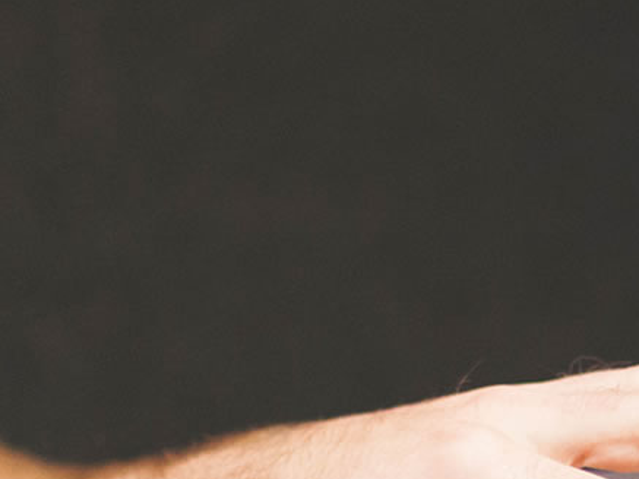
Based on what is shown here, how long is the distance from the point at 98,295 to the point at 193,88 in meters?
0.16

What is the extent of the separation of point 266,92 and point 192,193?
89mm

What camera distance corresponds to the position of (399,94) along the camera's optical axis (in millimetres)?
1425

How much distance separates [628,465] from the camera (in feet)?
2.18

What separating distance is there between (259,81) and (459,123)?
6.0 inches

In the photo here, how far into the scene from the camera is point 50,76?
1.35m

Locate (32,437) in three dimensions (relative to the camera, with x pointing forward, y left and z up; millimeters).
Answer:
(1343, 186, -130)

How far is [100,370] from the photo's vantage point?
1.36 metres

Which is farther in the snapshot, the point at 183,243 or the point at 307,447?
the point at 183,243

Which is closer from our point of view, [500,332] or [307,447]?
[307,447]

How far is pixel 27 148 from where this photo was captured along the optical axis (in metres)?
1.35

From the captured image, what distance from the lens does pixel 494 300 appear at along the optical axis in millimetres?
1435

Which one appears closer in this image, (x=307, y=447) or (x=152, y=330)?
(x=307, y=447)

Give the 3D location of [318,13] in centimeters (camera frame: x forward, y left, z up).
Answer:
(141, 0, 16)

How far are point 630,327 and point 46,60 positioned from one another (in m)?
0.46

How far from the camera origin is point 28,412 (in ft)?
4.42

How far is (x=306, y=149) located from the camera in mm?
1405

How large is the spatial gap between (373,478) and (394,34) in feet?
2.59

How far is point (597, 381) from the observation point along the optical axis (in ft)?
2.22

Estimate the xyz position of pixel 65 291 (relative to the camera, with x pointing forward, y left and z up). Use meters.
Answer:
(1.36, 0.17, -0.03)

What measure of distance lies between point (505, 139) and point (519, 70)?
5cm
